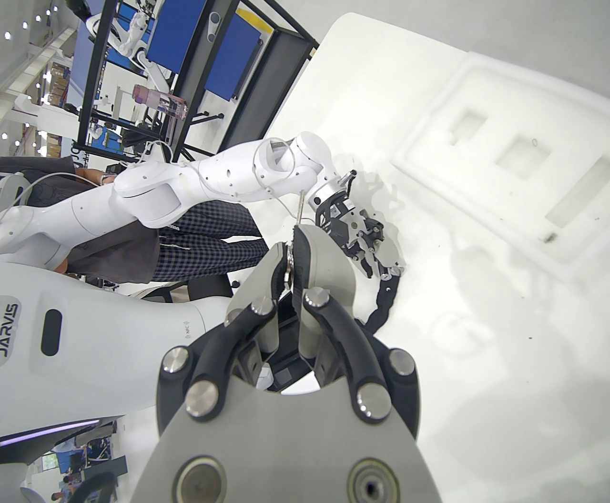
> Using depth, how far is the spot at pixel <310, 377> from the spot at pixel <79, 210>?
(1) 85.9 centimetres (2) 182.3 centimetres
(1)
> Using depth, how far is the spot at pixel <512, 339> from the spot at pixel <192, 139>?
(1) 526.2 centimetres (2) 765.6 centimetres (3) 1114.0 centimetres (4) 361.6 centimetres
(4)
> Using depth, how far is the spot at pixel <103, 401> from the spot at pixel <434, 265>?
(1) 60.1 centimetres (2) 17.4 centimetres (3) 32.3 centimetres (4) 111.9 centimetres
(1)
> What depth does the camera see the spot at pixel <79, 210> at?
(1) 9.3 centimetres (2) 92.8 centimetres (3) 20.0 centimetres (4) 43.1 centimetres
(4)
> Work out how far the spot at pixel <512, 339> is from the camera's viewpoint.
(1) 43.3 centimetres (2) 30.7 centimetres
(2)
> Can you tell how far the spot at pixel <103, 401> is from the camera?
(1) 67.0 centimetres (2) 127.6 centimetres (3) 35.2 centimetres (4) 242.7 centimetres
(3)
